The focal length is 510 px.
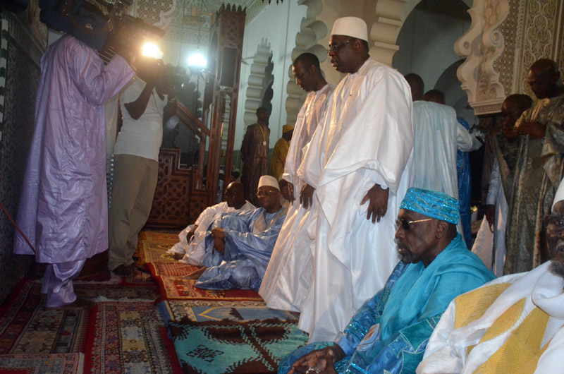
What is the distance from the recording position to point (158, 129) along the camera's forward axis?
4.79 metres

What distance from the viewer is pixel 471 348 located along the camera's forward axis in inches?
56.7

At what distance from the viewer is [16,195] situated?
3.72 m

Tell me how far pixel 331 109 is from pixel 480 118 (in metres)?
2.68

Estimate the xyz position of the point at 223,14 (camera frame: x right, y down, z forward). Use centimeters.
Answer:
(-91, -269, 796)

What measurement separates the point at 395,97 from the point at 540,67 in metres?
1.41

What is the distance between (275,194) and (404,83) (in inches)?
81.8

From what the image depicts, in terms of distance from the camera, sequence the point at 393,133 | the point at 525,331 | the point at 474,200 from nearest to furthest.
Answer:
1. the point at 525,331
2. the point at 393,133
3. the point at 474,200

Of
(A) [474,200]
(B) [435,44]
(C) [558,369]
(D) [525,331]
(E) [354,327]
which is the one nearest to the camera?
(C) [558,369]

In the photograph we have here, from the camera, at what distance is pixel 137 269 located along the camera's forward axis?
15.5 feet

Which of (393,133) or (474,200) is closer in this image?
(393,133)

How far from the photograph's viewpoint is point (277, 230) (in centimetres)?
458

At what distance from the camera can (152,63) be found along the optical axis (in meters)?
4.55

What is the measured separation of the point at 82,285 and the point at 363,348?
279 centimetres

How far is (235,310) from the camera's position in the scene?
11.8ft

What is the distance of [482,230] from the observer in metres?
5.07

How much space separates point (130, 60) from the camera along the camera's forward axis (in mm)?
3652

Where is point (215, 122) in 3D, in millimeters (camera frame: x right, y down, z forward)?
(-1062, -1028, 8125)

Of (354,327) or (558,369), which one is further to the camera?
(354,327)

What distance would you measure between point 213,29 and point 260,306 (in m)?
6.45

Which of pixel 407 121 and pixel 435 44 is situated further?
pixel 435 44

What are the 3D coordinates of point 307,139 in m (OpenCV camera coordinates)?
(0.20, -0.38, 4.10)

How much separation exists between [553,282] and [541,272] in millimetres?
111
